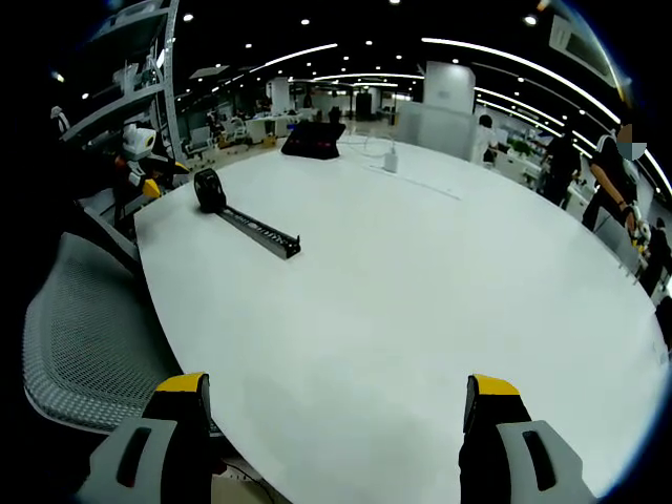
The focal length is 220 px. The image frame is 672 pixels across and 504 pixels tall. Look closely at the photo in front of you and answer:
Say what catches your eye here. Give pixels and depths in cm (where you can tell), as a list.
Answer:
- mesh chair (85, 348)
- case (208, 189): 36.5 cm

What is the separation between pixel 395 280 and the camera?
0.252m

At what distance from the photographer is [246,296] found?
0.231m

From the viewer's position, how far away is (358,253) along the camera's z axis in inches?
11.33

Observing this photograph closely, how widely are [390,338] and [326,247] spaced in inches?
5.95

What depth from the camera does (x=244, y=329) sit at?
20.0cm

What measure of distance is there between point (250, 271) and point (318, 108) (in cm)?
596.6

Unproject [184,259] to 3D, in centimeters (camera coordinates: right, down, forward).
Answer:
(-23.5, -1.2, 27.9)

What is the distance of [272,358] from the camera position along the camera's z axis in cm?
17.9

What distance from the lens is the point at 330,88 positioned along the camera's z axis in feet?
14.362

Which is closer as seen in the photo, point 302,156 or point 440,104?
point 302,156

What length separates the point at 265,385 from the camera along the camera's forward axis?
0.158m

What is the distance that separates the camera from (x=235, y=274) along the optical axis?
0.257 metres

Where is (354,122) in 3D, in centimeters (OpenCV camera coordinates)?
(38.6, -364.9, 470.7)

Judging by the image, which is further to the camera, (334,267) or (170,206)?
(170,206)

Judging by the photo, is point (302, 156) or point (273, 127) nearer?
point (302, 156)

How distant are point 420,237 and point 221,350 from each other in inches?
11.80

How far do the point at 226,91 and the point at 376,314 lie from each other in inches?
233.99
